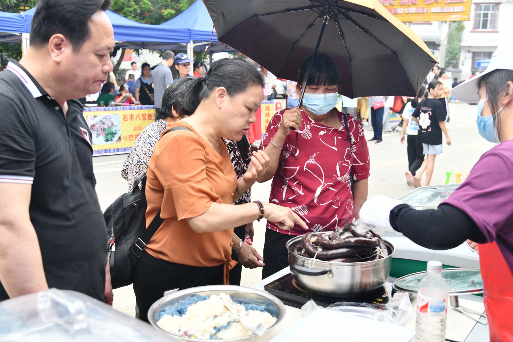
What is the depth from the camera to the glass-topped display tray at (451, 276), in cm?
191.2
